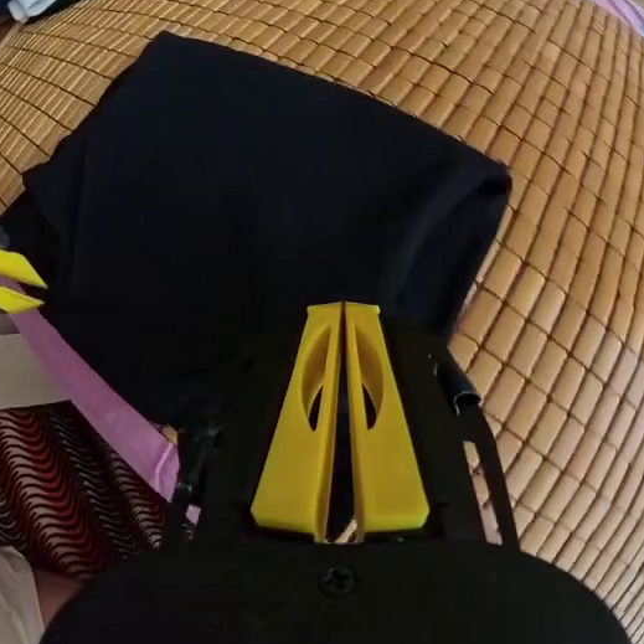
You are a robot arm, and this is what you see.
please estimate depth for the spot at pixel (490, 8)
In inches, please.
Around 16.4 in
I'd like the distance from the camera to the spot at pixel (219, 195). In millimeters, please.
Around 350 mm
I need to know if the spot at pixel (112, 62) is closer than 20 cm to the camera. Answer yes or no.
No
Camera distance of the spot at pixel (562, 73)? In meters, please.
Around 0.382 m
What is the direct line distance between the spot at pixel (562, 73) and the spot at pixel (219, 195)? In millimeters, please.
Around 557 mm
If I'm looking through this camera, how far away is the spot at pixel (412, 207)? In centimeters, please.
Around 32.2 cm
